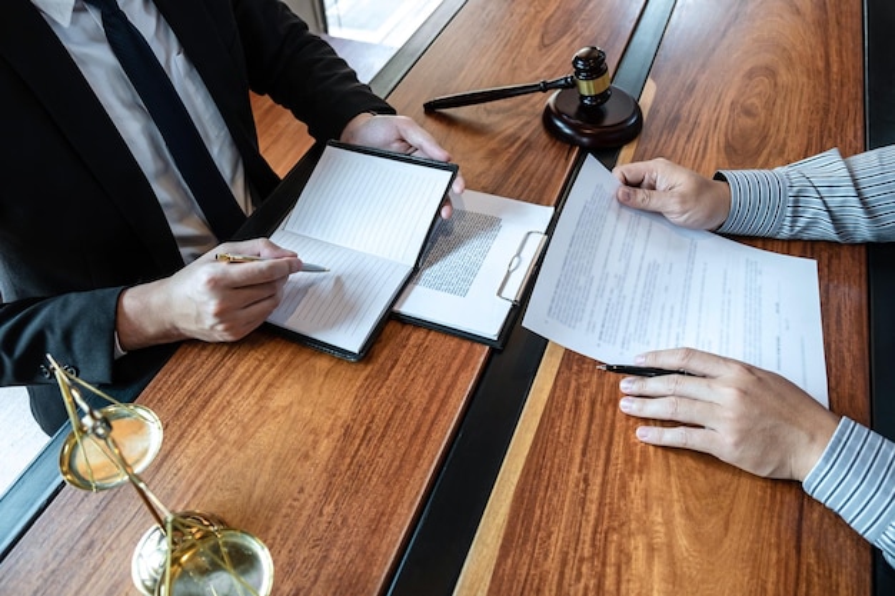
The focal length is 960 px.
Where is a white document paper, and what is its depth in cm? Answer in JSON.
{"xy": [672, 290], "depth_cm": 97.2}
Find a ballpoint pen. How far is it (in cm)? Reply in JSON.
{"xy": [259, 257], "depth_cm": 94.8}
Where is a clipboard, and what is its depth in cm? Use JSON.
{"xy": [483, 256], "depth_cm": 100.1}
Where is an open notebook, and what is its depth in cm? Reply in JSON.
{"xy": [356, 243], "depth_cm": 101.9}
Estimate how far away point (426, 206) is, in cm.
101.8
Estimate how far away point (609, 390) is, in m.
0.90
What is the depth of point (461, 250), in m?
1.01
